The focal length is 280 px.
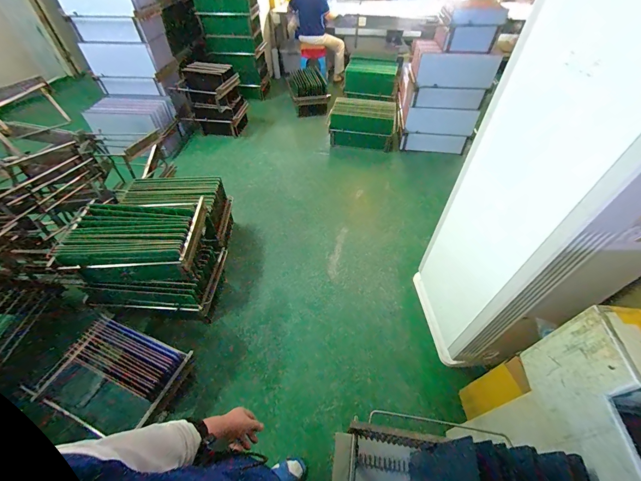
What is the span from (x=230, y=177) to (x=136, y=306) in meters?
1.559

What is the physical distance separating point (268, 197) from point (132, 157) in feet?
3.610

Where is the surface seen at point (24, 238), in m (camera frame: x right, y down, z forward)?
(-1.474, -0.010, 1.402)

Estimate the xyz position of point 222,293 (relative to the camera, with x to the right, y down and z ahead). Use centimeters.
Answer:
(-62.9, 34.0, 181.5)

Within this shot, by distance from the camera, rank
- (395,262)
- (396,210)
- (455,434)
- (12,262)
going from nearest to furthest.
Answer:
(455,434) < (12,262) < (395,262) < (396,210)

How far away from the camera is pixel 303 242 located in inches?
88.51

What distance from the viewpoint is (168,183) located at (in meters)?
2.027

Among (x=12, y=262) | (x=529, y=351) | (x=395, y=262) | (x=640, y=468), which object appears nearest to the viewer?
(x=640, y=468)

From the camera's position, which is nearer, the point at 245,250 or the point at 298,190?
the point at 245,250

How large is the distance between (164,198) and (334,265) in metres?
1.230

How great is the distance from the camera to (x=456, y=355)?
5.122 ft

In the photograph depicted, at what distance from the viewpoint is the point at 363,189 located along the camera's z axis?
2789mm

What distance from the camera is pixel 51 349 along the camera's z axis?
140.3 cm

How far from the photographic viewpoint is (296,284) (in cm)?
193.8

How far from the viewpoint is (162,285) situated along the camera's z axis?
150.0cm

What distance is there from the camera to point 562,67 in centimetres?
77.9

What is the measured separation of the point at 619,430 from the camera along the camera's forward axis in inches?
19.14

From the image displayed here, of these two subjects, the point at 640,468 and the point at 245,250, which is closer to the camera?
the point at 640,468

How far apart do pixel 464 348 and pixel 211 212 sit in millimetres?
1666

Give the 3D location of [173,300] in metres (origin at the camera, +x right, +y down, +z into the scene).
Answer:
(-0.786, 0.319, 1.511)

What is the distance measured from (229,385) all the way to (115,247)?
35.72 inches

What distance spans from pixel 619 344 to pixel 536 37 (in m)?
0.885

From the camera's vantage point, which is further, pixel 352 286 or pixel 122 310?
pixel 352 286
